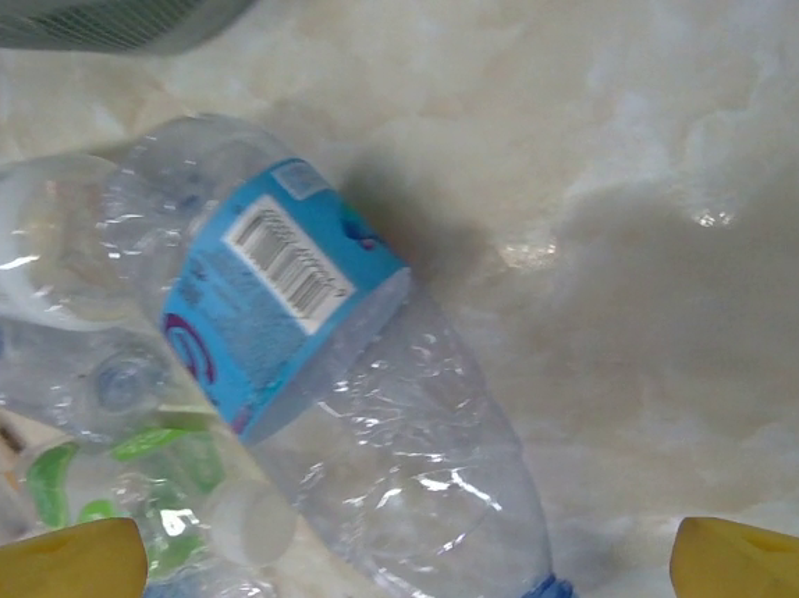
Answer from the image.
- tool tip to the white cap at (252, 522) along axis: 8.9 centimeters
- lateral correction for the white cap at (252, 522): left
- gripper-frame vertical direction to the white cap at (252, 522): down
